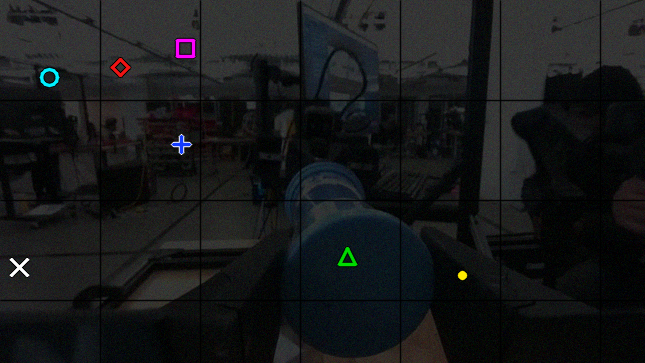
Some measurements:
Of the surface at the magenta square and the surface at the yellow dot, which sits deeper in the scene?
the surface at the magenta square

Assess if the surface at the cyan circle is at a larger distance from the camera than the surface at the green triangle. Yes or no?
yes

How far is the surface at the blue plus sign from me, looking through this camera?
5.23 m

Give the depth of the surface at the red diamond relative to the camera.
4.74 m

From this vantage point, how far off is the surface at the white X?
2.59 m

